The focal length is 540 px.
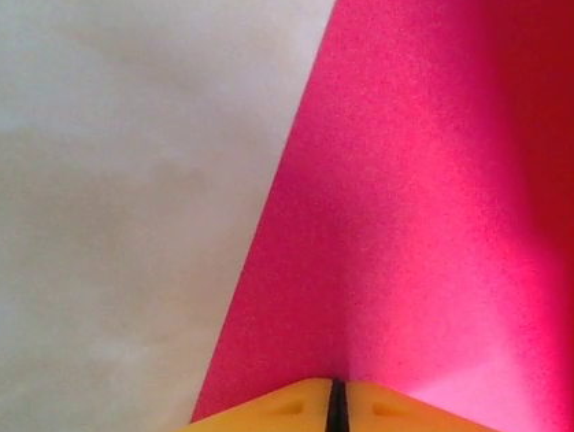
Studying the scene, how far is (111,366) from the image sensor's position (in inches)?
3.17

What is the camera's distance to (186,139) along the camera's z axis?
0.068 metres

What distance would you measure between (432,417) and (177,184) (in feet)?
0.155

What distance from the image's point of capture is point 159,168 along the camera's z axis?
6.9 centimetres

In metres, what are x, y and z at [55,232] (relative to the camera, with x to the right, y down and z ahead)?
(-0.029, 0.002, 0.070)

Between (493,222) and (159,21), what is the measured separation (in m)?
0.057

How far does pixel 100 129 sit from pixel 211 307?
3.0cm

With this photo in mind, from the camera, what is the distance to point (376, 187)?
0.076m

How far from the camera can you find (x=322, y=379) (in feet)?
0.291

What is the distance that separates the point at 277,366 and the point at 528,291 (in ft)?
0.149

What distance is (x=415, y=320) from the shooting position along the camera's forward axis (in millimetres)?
88

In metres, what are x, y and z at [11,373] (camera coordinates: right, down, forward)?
(-0.037, 0.022, 0.077)

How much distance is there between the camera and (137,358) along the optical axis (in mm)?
81

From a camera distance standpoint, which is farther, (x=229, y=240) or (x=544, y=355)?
(x=544, y=355)

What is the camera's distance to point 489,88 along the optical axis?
7.3 cm

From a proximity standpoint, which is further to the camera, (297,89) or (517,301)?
(517,301)

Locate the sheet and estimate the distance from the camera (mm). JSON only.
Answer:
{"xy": [454, 191], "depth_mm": 79}
